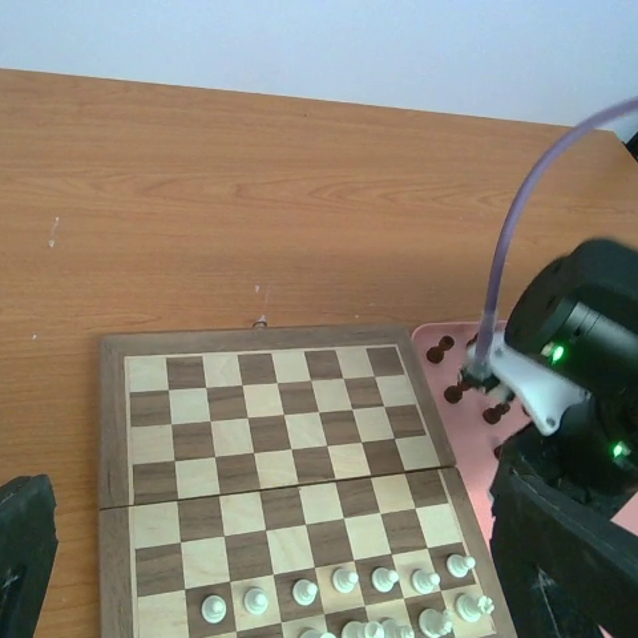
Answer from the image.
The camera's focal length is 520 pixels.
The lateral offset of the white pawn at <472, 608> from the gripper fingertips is 14.3 cm right.
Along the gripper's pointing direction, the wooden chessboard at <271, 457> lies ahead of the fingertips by 25.2 cm.
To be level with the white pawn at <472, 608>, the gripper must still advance 17.9 cm.
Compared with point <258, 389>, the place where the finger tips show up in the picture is lower.
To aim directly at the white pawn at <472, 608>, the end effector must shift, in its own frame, down.
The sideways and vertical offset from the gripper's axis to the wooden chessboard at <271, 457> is 0.2 cm left and 19.6 cm down.
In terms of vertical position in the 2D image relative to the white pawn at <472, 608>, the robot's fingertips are further up.
